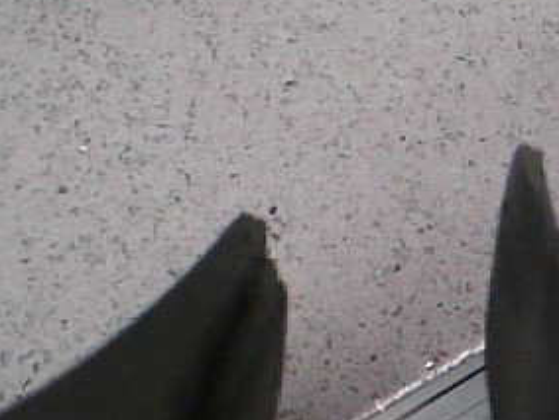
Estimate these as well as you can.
Query: Which is closer to where the photo was taken from, the point at column 130, row 415 or the point at column 89, row 346?
Result: The point at column 130, row 415.
Query: How much distance lies between the point at column 130, row 415 and the point at column 290, row 4, point to point?
Result: 9.6 in.
Query: Estimate the distance that separates the point at column 89, row 346 and the point at column 91, row 328.
Result: 0.2 in.
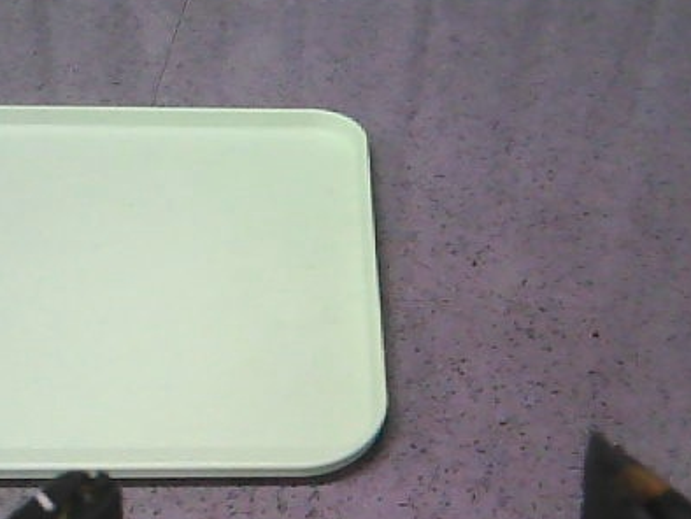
Query: Which is closer to where the photo was taken from, the point at column 309, row 78 or the point at column 28, row 223?
Result: The point at column 28, row 223.
Query: How much distance lies between the point at column 49, row 86 and the point at column 309, row 78, point to point?
Result: 6.6 in.
Query: Estimate the distance that separates the point at column 302, row 379 and the point at column 586, row 265.
Result: 6.3 in.
